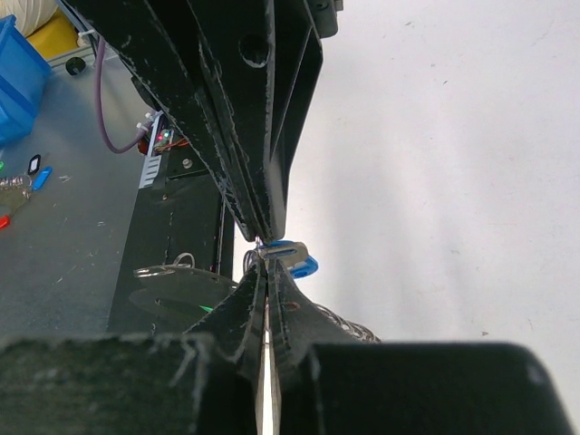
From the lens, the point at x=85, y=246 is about 0.52 m away.
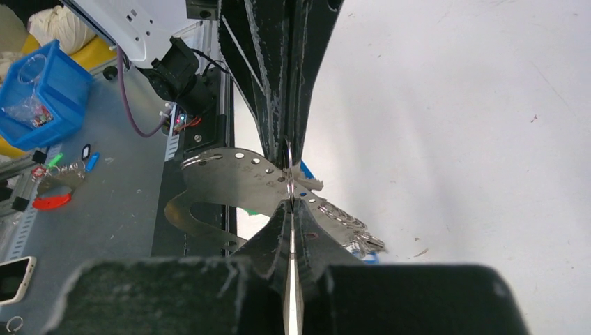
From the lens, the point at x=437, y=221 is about 0.35 m away.
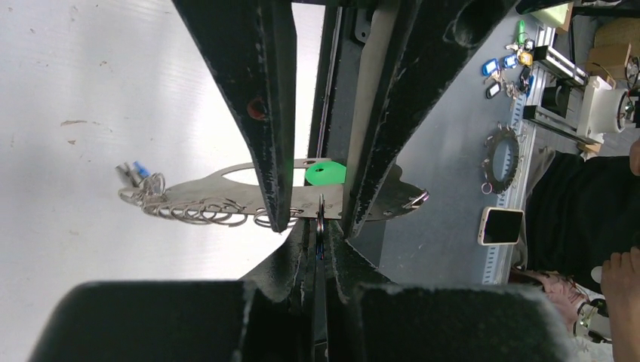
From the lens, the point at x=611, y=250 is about 0.81 m away.
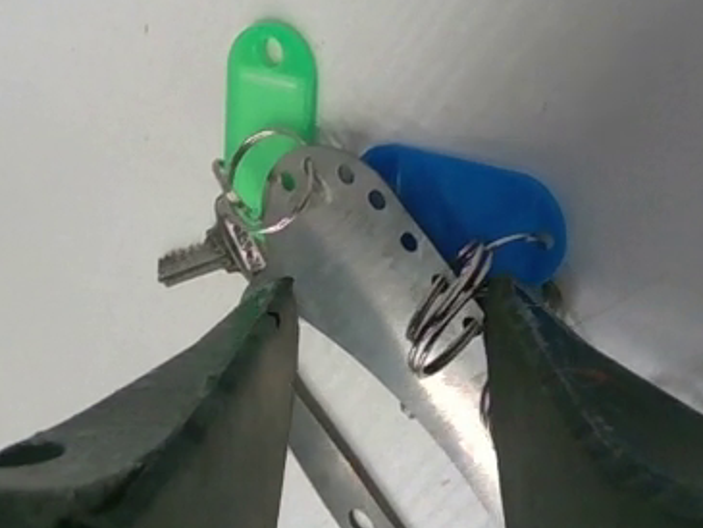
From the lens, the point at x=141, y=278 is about 0.24 m away.
